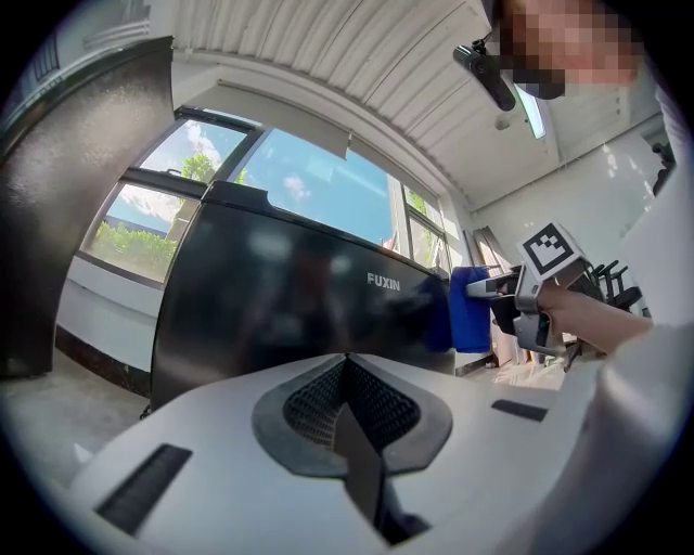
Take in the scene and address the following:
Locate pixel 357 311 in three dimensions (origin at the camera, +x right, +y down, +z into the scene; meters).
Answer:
(0.013, 0.039, 0.166)

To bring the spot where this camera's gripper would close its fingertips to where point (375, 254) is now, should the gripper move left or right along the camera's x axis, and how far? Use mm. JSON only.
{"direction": "right", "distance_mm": 30}

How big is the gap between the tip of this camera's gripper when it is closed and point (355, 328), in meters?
0.050

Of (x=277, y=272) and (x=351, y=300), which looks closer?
(x=277, y=272)

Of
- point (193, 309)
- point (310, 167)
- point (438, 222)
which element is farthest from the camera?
point (438, 222)

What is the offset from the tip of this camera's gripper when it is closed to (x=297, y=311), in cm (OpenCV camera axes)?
(-4.9, -2.1, 2.7)

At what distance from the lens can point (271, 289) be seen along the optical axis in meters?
0.131

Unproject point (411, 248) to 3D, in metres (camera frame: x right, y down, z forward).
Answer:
(0.690, -0.266, 1.612)

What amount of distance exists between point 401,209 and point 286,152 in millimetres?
1395

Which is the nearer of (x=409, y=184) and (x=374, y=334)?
(x=374, y=334)

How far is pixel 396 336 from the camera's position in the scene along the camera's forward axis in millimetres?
184

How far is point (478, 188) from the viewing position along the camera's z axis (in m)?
2.439

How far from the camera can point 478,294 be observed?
217mm

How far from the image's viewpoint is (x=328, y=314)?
0.150 metres

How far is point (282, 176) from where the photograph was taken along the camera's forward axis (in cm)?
124.2

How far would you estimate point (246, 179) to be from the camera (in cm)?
104.9

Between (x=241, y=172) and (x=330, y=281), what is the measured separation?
1399mm

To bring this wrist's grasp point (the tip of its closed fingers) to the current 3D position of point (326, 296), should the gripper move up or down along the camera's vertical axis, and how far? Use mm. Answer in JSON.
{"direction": "up", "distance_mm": 32}

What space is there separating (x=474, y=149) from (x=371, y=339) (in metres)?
3.307

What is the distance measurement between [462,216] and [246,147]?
3065 millimetres

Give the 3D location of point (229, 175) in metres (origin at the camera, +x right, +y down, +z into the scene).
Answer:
(-0.775, -0.668, 0.862)

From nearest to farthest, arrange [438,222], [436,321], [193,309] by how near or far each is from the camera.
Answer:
[193,309] < [436,321] < [438,222]

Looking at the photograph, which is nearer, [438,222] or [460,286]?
[460,286]

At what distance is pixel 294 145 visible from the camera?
1416 millimetres

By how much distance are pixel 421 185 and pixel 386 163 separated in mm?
751

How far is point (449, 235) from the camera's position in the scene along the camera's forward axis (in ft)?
7.131

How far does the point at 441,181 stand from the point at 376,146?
1.288 m
